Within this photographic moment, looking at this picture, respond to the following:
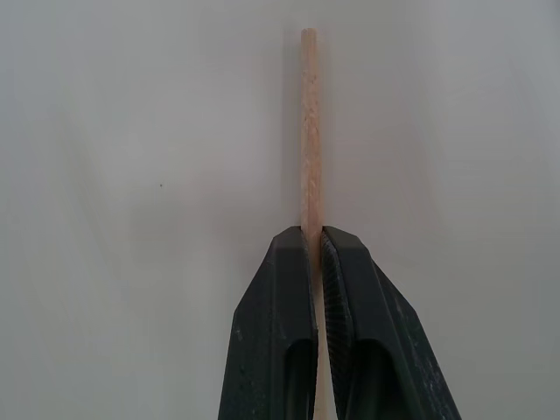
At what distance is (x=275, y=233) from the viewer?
10.2 cm

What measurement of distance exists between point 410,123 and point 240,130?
51 millimetres

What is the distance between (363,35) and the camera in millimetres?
102

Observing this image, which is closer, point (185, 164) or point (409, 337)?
point (409, 337)

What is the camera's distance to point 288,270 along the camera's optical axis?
71mm

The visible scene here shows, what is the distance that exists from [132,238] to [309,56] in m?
0.075

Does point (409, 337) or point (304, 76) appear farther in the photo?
point (304, 76)

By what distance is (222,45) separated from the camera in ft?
0.333

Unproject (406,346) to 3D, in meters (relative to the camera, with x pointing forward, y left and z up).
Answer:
(0.060, -0.022, -0.023)

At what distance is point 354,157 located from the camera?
3.98 inches

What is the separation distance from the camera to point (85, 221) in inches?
4.10

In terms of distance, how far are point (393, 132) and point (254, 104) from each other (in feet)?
0.137

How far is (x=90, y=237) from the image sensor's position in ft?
0.342

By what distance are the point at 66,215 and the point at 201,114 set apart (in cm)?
5.1

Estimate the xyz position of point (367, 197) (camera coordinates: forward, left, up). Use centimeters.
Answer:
(10.1, -2.6, 0.5)

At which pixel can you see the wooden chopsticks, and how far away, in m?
(308, 130), 0.100 m

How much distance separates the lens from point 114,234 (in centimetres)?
10.4
